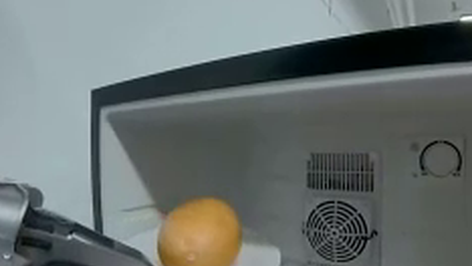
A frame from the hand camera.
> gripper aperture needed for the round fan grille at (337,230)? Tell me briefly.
Just about 8.1 cm.
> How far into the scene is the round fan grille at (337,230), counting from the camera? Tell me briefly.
35.0 cm, roughly.
